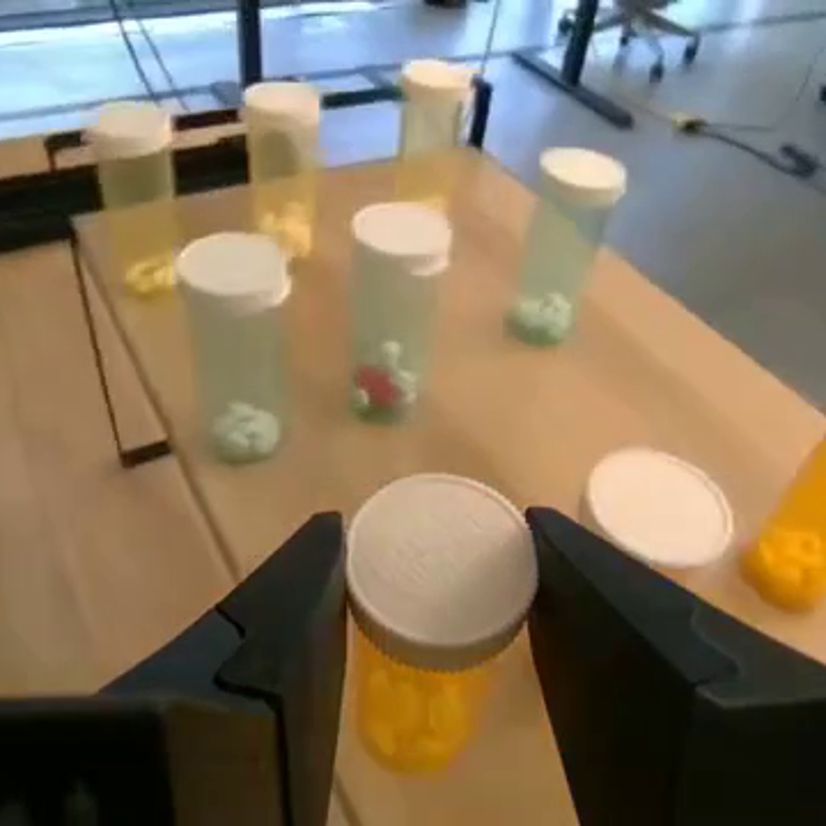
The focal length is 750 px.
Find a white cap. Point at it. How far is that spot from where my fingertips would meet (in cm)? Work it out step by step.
Where the fingertips would meet: pixel (442, 540), depth ≈ 10.9 cm
White cap: pixel (439, 547), depth ≈ 10.0 cm
Ahead = object depth - fingertip depth = 10.0 - 10.9 = -0.9 cm
Right of the fingertips ≈ -0.1 cm
Down from the fingertips ≈ 0.0 cm
Distance = √(ahead² + right² + down²) = √((-0.9)² + (-0.1)² + 0.0²) = 0.9 cm
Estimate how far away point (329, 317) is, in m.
0.263
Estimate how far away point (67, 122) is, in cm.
252.6
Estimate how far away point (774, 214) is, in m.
2.424
